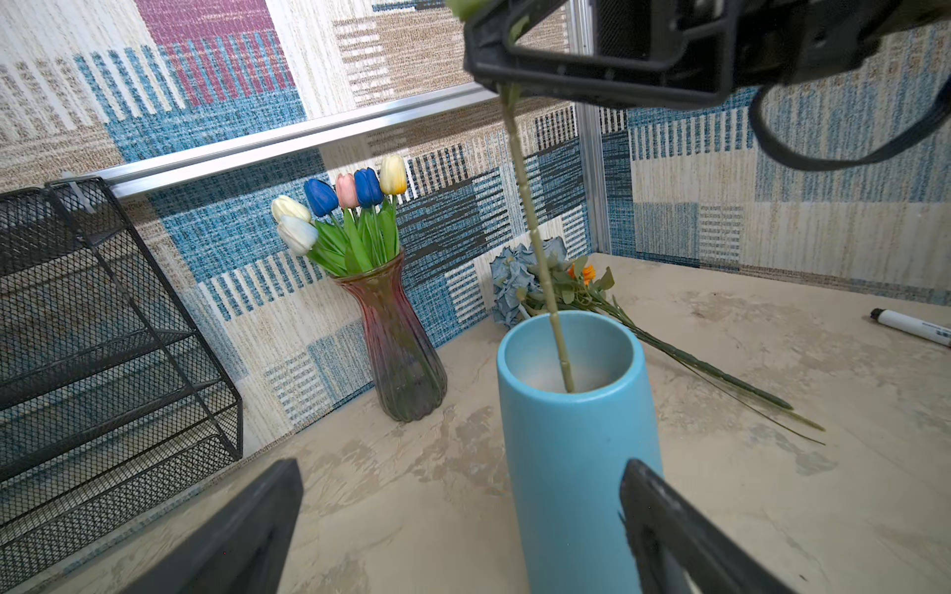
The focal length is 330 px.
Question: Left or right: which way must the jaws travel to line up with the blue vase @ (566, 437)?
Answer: right

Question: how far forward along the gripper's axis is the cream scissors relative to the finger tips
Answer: no cream scissors in view

